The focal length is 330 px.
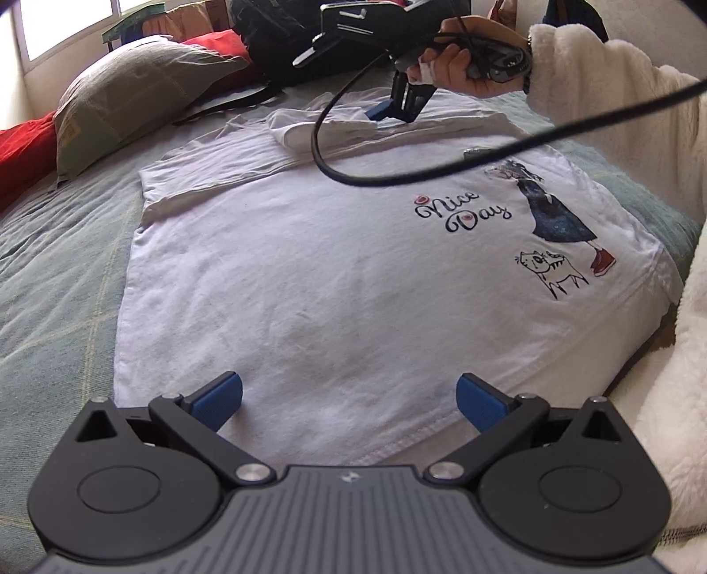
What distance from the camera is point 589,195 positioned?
26.6 centimetres

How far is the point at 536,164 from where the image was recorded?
297mm

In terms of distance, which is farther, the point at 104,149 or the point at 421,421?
the point at 104,149

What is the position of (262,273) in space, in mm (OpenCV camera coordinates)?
(-56, -15, 203)

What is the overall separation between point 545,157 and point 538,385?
0.955 feet

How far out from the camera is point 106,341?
175 millimetres

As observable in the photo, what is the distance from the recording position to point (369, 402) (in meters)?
0.149

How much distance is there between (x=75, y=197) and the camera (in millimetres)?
356

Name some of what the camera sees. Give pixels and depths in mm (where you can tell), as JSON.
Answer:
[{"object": "red cushion", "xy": [22, 149]}, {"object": "dark bag", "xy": [282, 49], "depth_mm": 488}, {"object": "white shirt", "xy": [317, 273], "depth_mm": 201}, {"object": "bed", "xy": [53, 273]}, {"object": "grey-green pillow", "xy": [131, 93], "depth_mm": 444}, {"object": "black cable", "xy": [440, 172]}]

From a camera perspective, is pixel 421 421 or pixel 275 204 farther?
pixel 275 204

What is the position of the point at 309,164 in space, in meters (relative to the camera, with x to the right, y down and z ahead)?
(-0.039, -0.127, 0.296)

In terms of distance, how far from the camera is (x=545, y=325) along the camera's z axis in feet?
0.567

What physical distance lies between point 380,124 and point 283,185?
0.155m

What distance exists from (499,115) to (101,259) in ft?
1.569

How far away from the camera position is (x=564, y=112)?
0.696 feet

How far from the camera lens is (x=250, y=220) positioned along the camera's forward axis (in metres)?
0.242

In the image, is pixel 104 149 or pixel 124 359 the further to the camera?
pixel 104 149

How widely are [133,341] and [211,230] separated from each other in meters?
0.109
